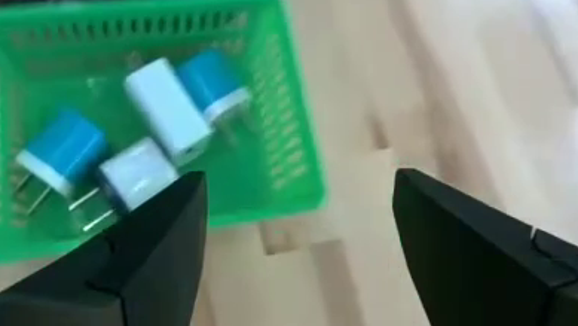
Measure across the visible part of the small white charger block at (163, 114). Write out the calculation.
True size ≈ 2.3 cm
Edge pixels: (149, 124), (189, 98)
Apparent size = √((189 - 149)² + (124 - 98)²) = 48 px
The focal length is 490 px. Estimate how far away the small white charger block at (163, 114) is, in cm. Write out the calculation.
Depth = focal length · true size / apparent size = 490 · 2.3 / 48 = 23.5 cm
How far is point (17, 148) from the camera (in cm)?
24.4
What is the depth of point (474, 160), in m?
0.296
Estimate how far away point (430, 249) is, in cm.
8.9
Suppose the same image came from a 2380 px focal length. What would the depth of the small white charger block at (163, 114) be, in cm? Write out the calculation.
Depth = focal length · true size / apparent size = 2380 · 2.3 / 48 = 114.0 cm
